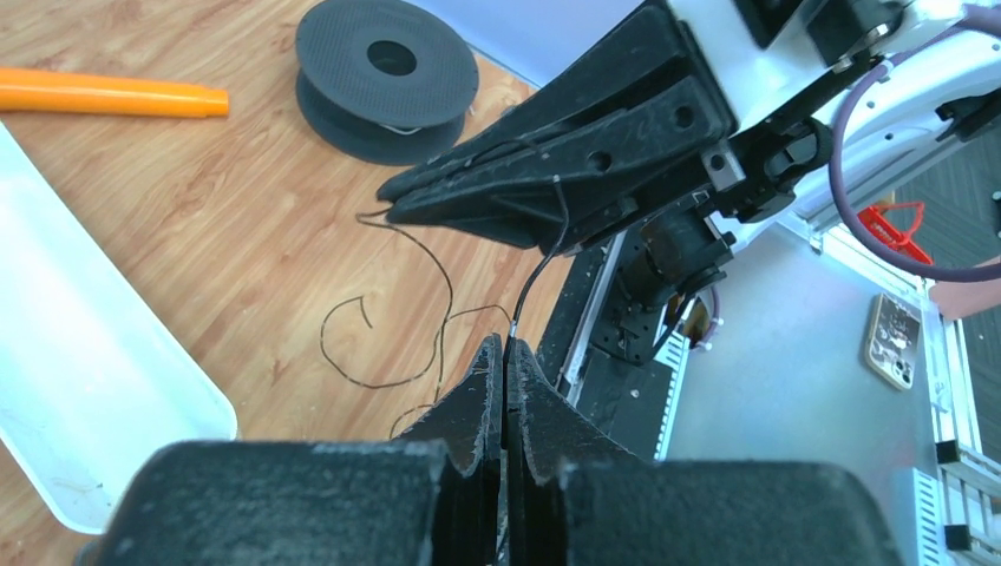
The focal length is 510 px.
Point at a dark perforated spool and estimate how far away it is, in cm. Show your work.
Position in the image: (387, 73)
Opposite edges: (296, 82), (477, 82)
Size in pixels = 477 - 296 = 181 px
Actual size: about 20.5 cm
Distance from the camera = focal length * actual size / size in pixels = 510 * 20.5 / 181 = 57.8 cm
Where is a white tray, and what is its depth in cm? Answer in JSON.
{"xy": [109, 395], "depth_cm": 38.5}
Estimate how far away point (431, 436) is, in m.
0.078
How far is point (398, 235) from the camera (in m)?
0.538
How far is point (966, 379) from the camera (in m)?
0.753
